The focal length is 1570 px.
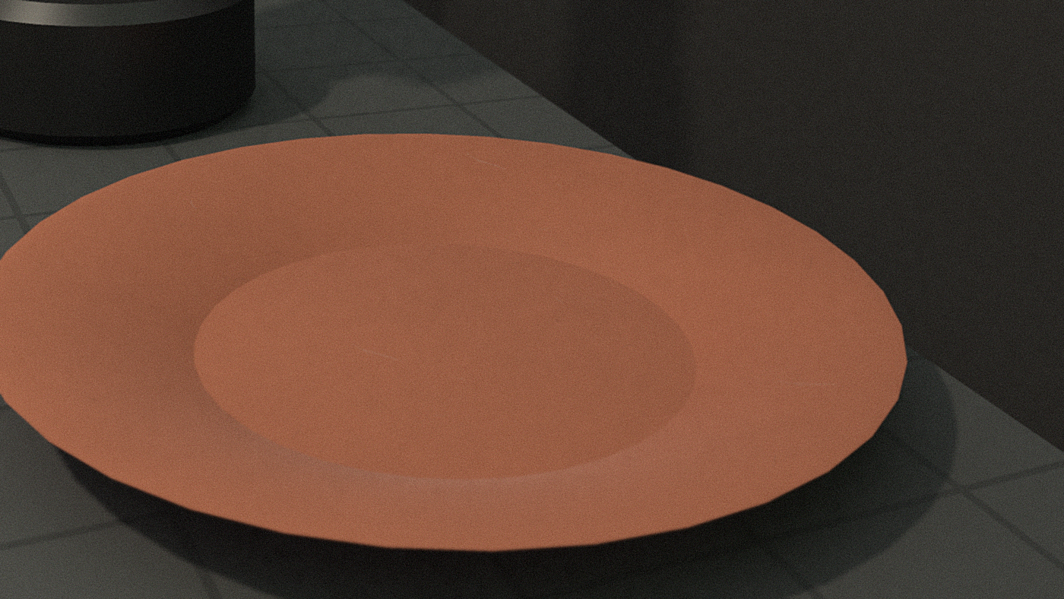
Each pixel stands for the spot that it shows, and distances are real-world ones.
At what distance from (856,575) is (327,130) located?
0.683 feet

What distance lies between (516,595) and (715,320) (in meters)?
0.09

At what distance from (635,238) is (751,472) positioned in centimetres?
9.8

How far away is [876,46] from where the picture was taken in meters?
0.44

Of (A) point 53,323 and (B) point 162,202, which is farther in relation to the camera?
(B) point 162,202

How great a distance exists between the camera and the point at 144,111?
37.5 centimetres

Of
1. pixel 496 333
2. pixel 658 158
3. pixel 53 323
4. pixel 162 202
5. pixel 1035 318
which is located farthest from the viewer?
pixel 658 158

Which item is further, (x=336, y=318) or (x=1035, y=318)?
(x=1035, y=318)

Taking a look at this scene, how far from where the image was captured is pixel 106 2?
36.6 centimetres

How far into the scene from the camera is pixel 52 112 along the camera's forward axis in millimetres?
370

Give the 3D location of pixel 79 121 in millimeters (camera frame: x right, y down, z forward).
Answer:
(-107, -42, 371)

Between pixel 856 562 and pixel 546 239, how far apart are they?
114 millimetres

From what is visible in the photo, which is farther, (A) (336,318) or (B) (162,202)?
(B) (162,202)

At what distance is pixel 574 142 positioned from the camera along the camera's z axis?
40.3 centimetres

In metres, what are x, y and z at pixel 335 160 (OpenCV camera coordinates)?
(-0.043, -0.030, 0.343)

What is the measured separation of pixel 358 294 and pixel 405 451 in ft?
0.19

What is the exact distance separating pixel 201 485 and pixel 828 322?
0.12 m

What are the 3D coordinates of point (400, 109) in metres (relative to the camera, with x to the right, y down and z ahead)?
(-0.035, -0.050, 0.417)

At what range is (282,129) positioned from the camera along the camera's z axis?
397 millimetres

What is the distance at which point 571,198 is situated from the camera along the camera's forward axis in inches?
13.32

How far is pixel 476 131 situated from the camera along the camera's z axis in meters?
0.41

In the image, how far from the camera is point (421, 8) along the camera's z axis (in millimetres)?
727

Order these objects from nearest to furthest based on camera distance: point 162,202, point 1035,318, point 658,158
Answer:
point 162,202 → point 1035,318 → point 658,158
